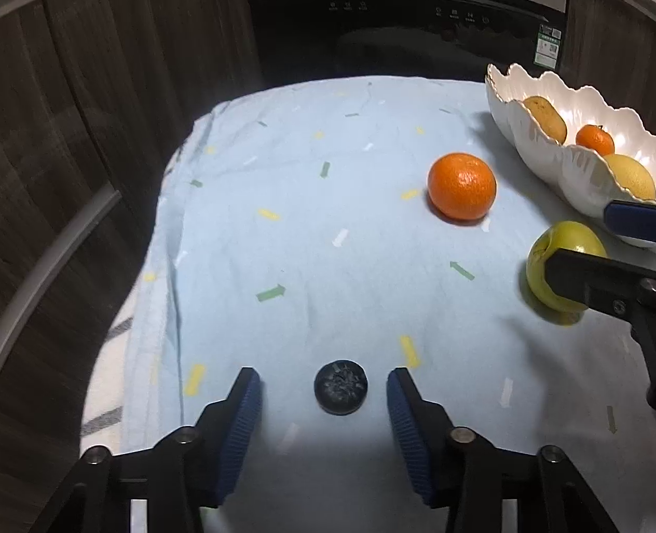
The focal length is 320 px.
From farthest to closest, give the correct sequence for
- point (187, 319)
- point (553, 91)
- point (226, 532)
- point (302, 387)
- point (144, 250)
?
point (144, 250)
point (553, 91)
point (187, 319)
point (302, 387)
point (226, 532)

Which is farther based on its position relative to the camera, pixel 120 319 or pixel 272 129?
pixel 272 129

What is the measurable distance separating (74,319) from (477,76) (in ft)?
2.536

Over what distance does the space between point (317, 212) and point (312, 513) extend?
0.162 metres

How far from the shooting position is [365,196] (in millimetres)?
205

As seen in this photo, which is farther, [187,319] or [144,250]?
[144,250]

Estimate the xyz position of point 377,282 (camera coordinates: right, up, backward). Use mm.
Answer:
(25, -8, -159)

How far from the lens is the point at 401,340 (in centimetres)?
13.6

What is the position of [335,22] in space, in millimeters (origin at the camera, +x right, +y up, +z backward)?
(16, 461, -470)

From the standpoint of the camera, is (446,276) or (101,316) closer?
(446,276)

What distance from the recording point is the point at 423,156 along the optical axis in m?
0.240

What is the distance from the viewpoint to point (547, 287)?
12.8cm

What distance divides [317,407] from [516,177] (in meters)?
0.231

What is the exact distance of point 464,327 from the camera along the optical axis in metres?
0.139

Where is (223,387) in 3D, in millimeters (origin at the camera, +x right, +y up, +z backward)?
(-45, -51, -124)

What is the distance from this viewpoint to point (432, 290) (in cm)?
15.4

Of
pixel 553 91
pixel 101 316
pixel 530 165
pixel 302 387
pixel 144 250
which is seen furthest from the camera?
pixel 144 250

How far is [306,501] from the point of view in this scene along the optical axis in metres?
0.093

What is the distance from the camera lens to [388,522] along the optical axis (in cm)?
8.6

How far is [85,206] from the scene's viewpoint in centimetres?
33.8

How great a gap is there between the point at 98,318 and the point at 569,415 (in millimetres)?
539

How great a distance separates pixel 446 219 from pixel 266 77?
1.958 ft

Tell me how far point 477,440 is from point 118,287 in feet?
1.679
